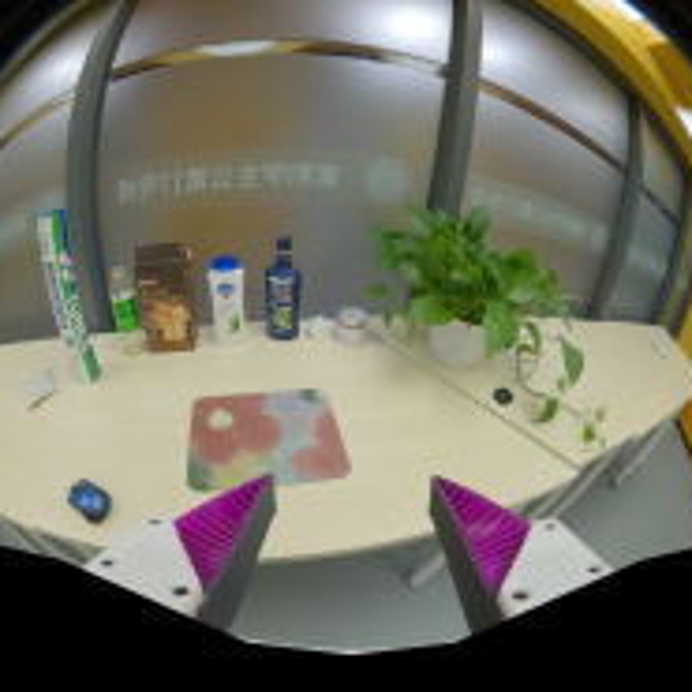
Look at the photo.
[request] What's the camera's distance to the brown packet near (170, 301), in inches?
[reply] Approx. 24.5 in
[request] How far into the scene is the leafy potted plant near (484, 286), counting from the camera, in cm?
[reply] Approx. 62.0 cm
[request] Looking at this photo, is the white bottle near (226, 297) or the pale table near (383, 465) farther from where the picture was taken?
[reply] The white bottle
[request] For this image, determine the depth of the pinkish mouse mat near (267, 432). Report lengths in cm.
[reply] Approx. 52.7 cm
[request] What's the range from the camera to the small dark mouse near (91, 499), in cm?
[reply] Approx. 31.7 cm
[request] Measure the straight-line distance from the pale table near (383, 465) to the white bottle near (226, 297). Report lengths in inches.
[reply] Approx. 18.4 in
